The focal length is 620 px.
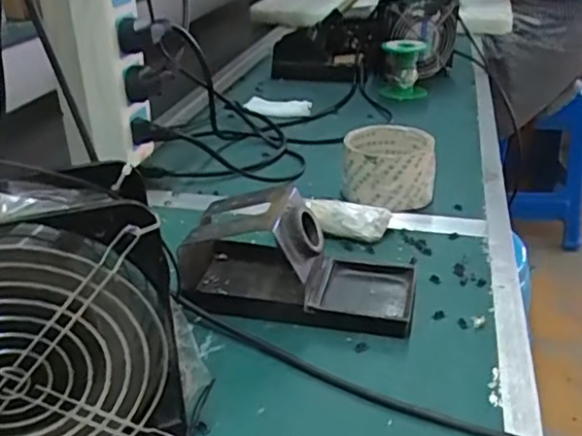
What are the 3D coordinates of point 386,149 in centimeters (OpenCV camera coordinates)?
(9.6, -7.0, 62.4)

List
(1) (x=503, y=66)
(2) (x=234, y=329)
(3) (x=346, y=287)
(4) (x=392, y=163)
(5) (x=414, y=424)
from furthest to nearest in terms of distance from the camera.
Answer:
(1) (x=503, y=66), (4) (x=392, y=163), (3) (x=346, y=287), (2) (x=234, y=329), (5) (x=414, y=424)

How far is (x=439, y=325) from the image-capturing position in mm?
423

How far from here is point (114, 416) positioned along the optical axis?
0.302 m

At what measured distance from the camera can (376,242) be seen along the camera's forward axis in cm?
51.4

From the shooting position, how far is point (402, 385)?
14.46 inches

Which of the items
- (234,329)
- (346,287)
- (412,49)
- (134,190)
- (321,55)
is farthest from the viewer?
(321,55)

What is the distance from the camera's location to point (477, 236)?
526mm

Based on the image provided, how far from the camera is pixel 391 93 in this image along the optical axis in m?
0.901

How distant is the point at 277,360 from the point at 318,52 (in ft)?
2.297

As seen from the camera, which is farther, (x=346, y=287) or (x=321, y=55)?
(x=321, y=55)

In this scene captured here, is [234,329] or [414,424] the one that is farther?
[234,329]

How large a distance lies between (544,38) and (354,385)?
5.494 ft

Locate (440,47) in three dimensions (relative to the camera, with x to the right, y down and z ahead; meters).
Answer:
(0.232, -0.265, 0.957)

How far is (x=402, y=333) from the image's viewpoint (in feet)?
1.334

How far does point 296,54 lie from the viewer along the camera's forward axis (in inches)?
39.31

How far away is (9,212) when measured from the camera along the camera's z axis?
9.85 inches

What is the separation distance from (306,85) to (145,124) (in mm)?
427

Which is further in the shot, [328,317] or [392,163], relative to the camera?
[392,163]

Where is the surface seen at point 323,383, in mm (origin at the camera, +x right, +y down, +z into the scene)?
(19, 100, 372)

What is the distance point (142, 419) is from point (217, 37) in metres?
1.249

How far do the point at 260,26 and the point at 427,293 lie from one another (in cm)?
112.1

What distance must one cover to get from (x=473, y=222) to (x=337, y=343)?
0.205m
